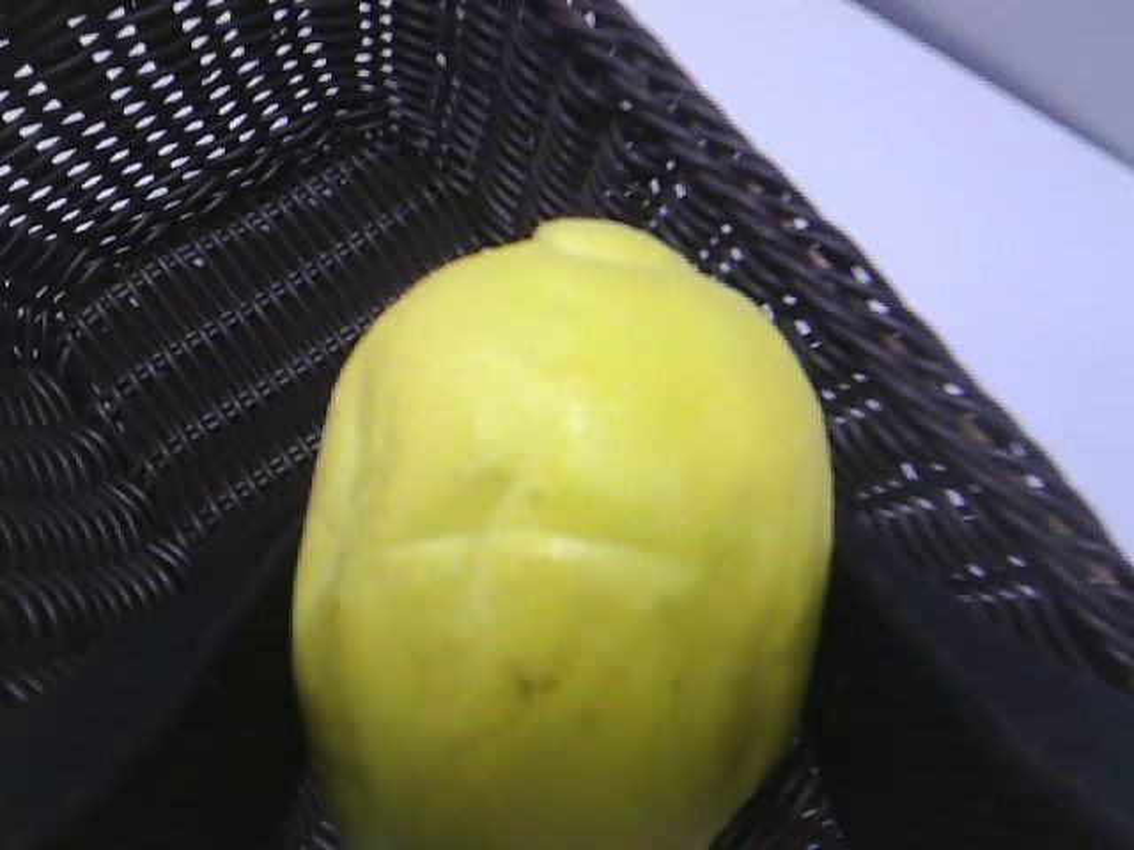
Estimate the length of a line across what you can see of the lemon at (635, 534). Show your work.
Actual span ≈ 5.7 cm
Opposite edges: (303, 534), (830, 534)
Span in the image = 830 - 303 = 527 px
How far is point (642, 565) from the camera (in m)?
0.08
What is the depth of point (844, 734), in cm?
10.0
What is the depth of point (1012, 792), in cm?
6.5
